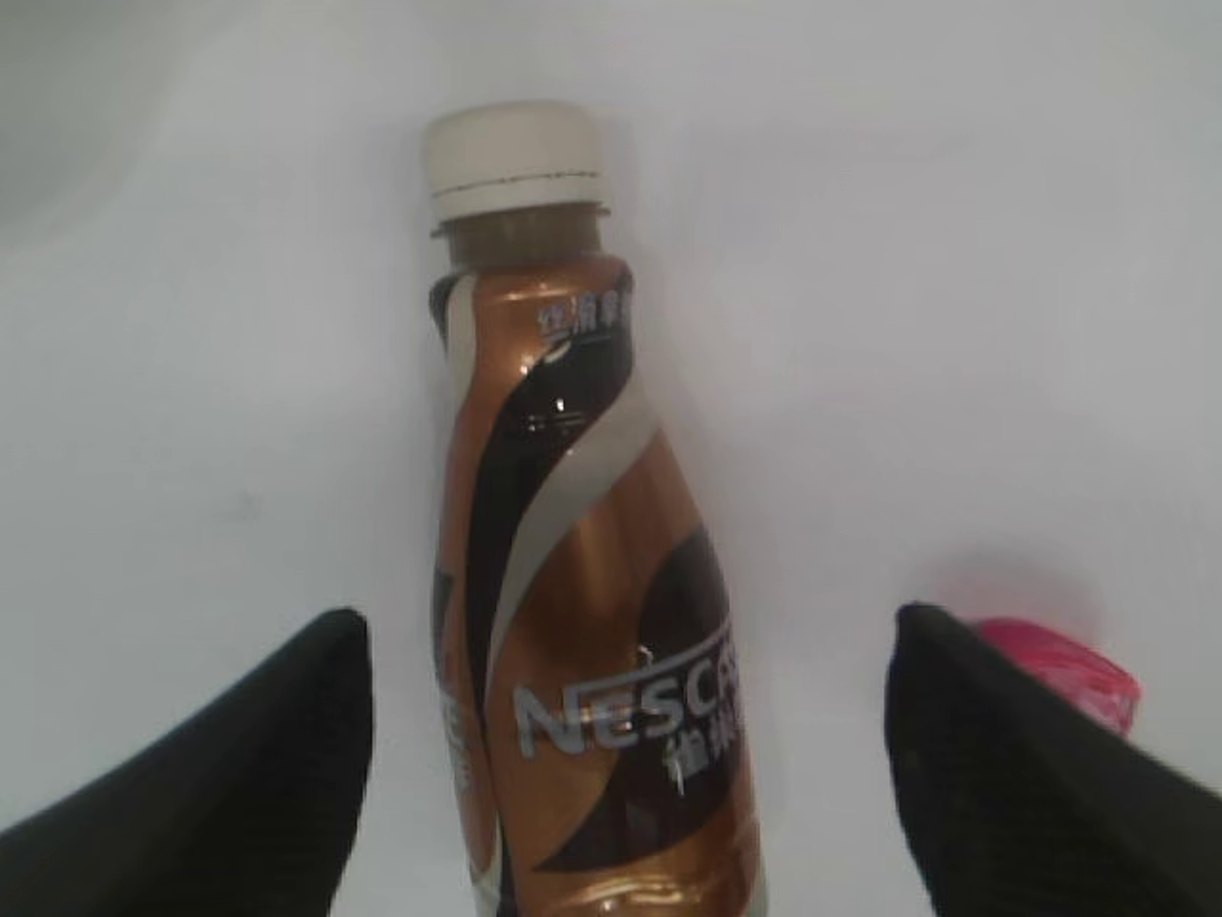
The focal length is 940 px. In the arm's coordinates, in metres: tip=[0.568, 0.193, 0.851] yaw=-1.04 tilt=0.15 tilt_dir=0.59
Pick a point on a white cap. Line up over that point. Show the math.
White cap: pixel (516, 153)
Where the gripper would land: (629, 572)
Error right in the picture ≈ -0.019 m
Error up in the picture ≈ 0.068 m
Picture right, in the arm's axes = (cos(yaw), sin(yaw)) = (cos(-1.04), sin(-1.04)) = (0.506, -0.862)
Picture up, in the arm's axes = (-sin(yaw), cos(yaw)) = (0.862, 0.506)
Move = error right × picture right + error up × picture up = -0.019 × (0.506, -0.862) + 0.068 × (0.862, 0.506) = (0.049, 0.051) m
Goal = tip + move = (0.568, 0.193) + (0.049, 0.051) = (0.617, 0.244) m
Length of the move = √(0.049² + 0.051²) = 0.071 m
Lined up before the move (within 0.02 m)? 0.071 ≥ 0.02, so no
